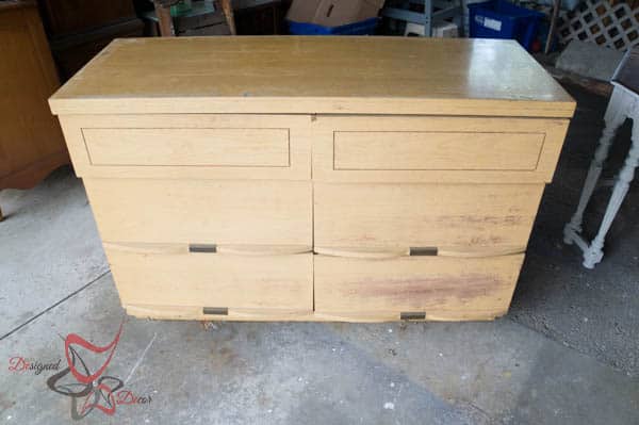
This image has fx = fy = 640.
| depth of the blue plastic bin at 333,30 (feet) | 11 |
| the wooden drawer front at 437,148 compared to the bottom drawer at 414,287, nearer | wooden drawer front |
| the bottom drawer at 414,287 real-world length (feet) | 2 |
